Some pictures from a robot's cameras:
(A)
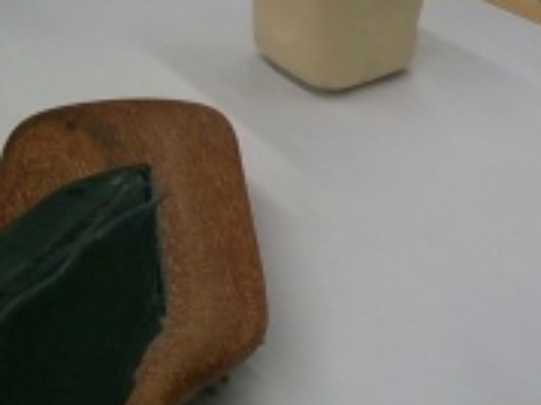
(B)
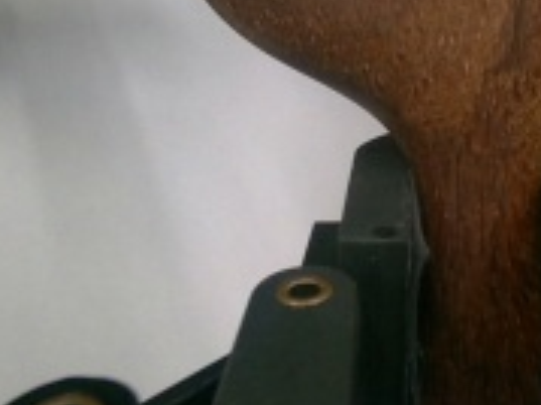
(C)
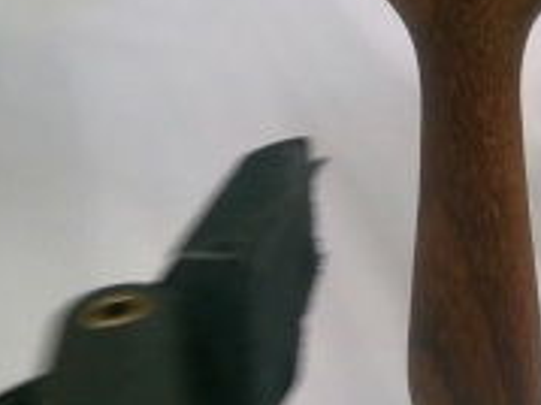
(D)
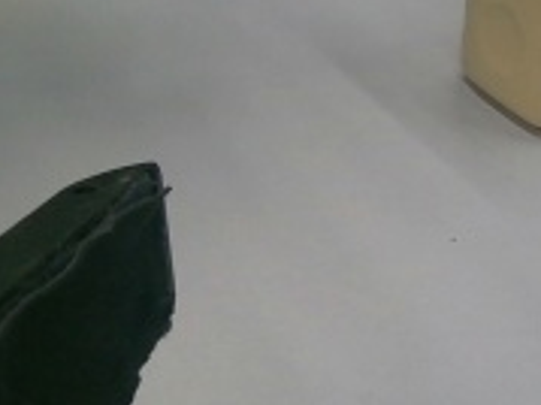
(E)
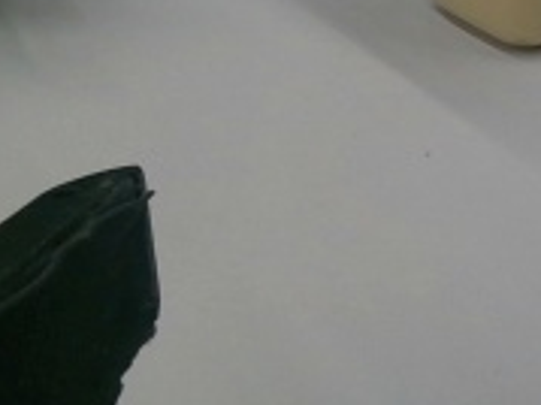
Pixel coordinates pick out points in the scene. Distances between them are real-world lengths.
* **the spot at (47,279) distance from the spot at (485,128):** 21.0 cm
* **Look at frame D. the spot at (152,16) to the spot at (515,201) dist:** 25.1 cm
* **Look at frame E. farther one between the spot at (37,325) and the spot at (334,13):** the spot at (334,13)
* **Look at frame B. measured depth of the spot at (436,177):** 8.5 cm
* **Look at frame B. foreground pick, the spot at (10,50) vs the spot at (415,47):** the spot at (415,47)
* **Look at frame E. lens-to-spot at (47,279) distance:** 7.1 cm
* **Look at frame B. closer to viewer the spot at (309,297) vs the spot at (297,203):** the spot at (309,297)
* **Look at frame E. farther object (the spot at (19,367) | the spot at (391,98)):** the spot at (391,98)
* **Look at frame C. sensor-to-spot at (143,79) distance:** 33.0 cm
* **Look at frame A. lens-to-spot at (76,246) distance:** 7.5 cm
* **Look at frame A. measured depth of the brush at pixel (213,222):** 22.9 cm
